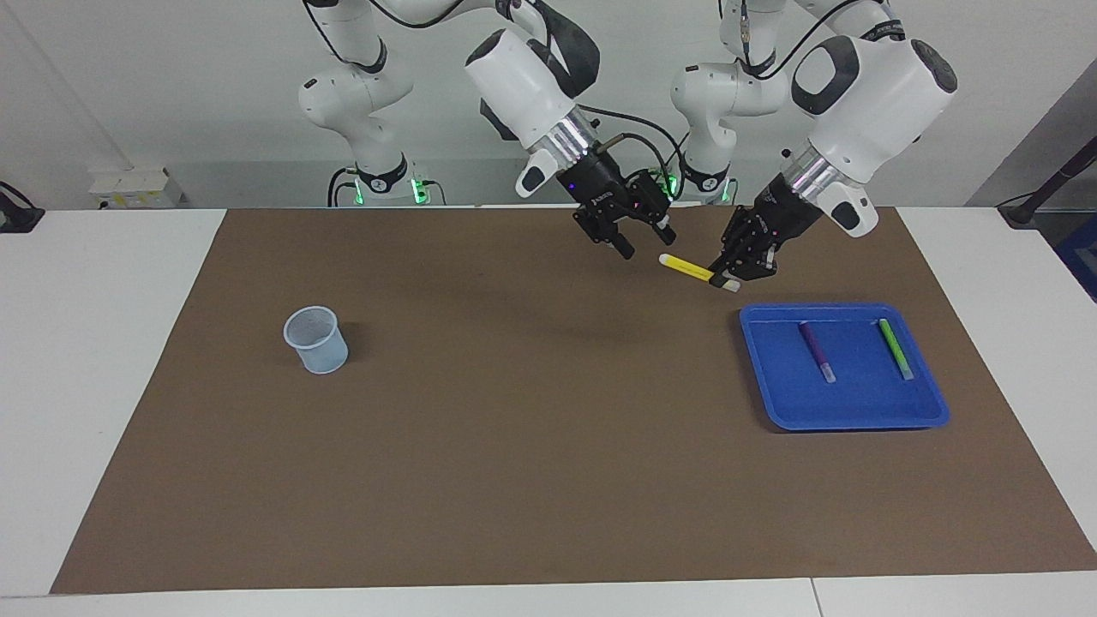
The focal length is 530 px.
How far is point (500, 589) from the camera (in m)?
0.775
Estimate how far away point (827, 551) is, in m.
0.812
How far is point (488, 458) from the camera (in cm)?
89.3
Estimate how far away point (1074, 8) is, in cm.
156.1
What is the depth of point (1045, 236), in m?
1.223
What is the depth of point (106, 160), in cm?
181.5
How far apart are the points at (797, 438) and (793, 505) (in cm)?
12.0
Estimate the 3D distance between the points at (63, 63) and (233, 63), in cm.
48.5
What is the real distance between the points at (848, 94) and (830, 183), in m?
0.096
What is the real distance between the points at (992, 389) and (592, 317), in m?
0.762
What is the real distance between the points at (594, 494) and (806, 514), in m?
0.339
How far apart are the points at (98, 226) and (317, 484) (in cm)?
84.3
